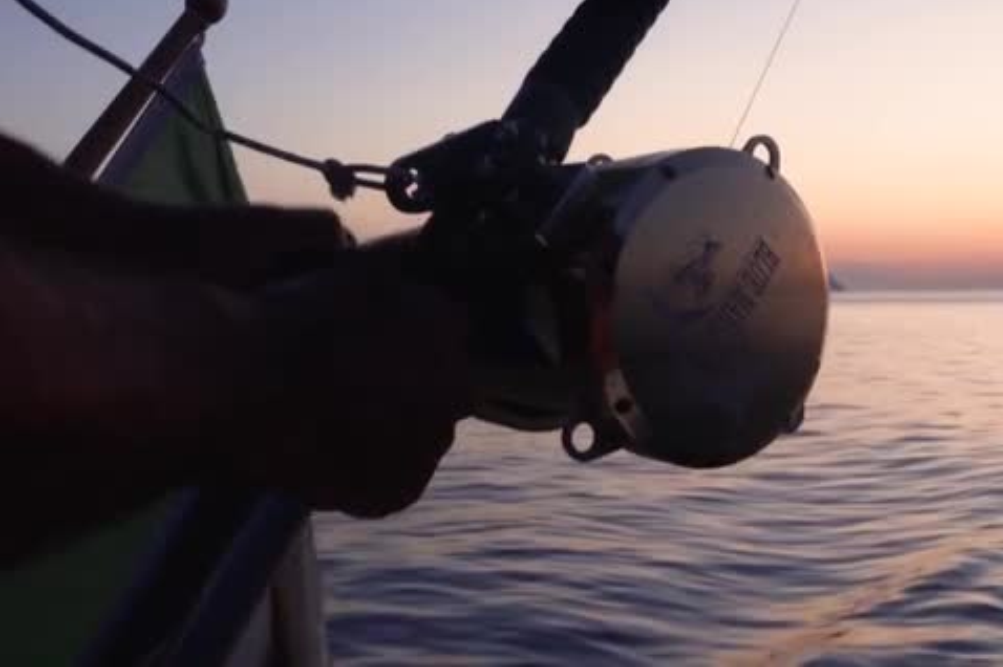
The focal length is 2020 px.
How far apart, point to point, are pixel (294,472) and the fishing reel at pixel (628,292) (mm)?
The distance of pixel (294,472) from the fishing reel at pixel (628,292) is about 168 mm.

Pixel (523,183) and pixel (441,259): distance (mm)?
A string stretched from pixel (523,183) to pixel (441,259) would measure 53 mm.

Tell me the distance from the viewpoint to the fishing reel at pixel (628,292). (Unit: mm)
The camera depth at the fishing reel at pixel (628,292) is 770 mm.

